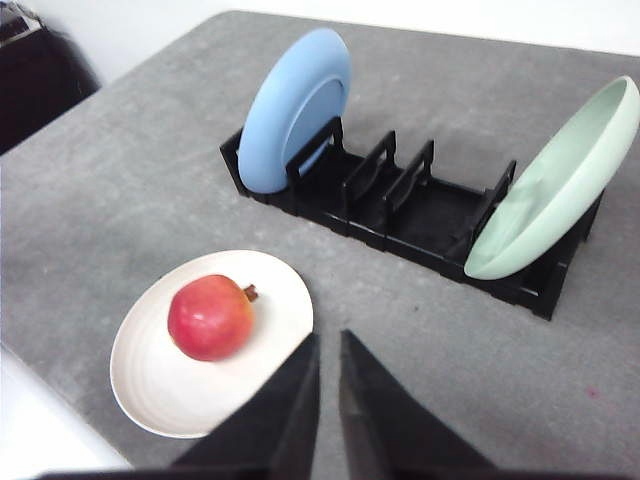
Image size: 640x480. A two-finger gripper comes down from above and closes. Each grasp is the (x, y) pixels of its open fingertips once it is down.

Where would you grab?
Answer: [[169, 348], [251, 291]]

